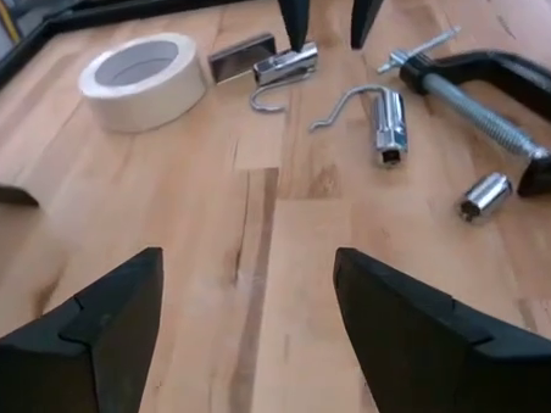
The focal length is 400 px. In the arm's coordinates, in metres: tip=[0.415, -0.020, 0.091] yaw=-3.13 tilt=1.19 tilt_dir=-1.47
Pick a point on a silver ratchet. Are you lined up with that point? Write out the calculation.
Silver ratchet: pixel (388, 121)
Where the gripper would land if lowered straight down: (291, 399)
Error right in the picture ≈ 0.085 m
Error up in the picture ≈ 0.155 m
Picture right, in the arm's axes = (cos(yaw), sin(yaw)) = (cos(-3.13), sin(-3.13)) = (-1.000, -0.012)
Picture up, in the arm's axes = (-sin(yaw), cos(yaw)) = (0.012, -1.000)
Move = error right × picture right + error up × picture up = 0.085 × (-1.000, -0.012) + 0.155 × (0.012, -1.000) = (-0.083, -0.156) m
New position = tip + move = (0.415, -0.020) + (-0.083, -0.156) = (0.332, -0.176) m
Distance to move = √((-0.083)² + (-0.156)²) = 0.177 m
Lined up (within 0.02 m)? 0.177 ≥ 0.02, so no
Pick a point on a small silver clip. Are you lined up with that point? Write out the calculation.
Small silver clip: pixel (282, 66)
Where the gripper would land if lowered straight down: (291, 399)
Error right in the picture ≈ 0.028 m (measured in the arm's xy plane; from this camera angle, the point appears left of the landing spot)
Error up in the picture ≈ 0.263 m
Picture right, in the arm's axes = (cos(yaw), sin(yaw)) = (cos(-3.13), sin(-3.13)) = (-1.000, -0.012)
Picture up, in the arm's axes = (-sin(yaw), cos(yaw)) = (0.012, -1.000)
Move = error right × picture right + error up × picture up = 0.028 × (-1.000, -0.012) + 0.263 × (0.012, -1.000) = (-0.025, -0.263) m
New position = tip + move = (0.415, -0.020) + (-0.025, -0.263) = (0.390, -0.283) m
Distance to move = √((-0.025)² + (-0.263)²) = 0.264 m
Lined up (within 0.02 m)? 0.264 ≥ 0.02, so no
